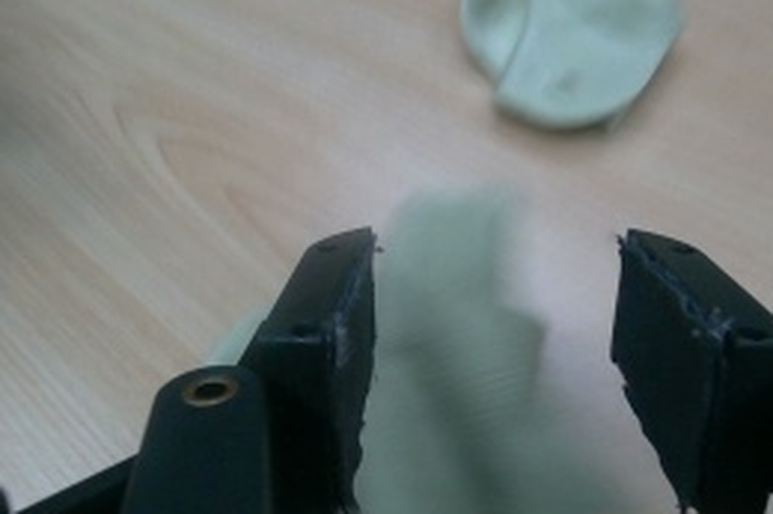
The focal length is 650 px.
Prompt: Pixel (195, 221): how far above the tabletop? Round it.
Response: 0 centimeters

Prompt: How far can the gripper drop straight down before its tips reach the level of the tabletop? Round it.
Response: 7 centimeters

